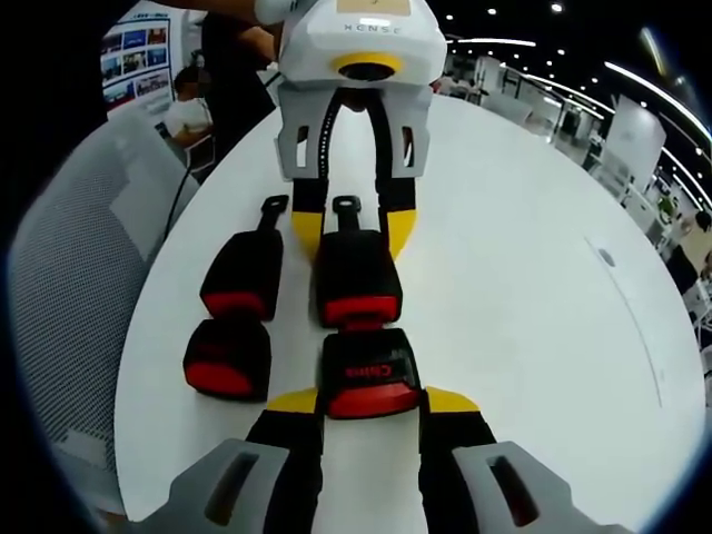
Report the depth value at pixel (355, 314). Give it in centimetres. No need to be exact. around 14 cm
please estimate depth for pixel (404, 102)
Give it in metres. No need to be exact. around 0.12 m
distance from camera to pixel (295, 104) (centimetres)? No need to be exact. around 11 cm
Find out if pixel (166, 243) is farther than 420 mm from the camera no
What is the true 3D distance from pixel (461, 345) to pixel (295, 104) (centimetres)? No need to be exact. around 19 cm
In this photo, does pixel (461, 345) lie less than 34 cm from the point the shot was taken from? yes
